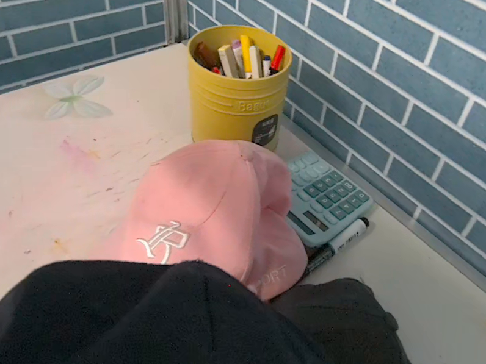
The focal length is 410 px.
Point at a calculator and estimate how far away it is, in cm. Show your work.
Position in the image: (328, 202)
Endpoints: (292, 161), (343, 228)
Size in pixels = sqrt((343 - 292)^2 + (228 - 161)^2) = 84 px
Actual size ≈ 11.2 cm
Distance = focal length * actual size / size in pixels = 410 * 11.2 / 84 = 54.7 cm
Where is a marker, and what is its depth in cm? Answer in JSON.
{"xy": [328, 250], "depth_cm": 47.2}
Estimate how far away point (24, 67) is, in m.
0.669
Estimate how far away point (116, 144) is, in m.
0.564
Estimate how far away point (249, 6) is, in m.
0.650
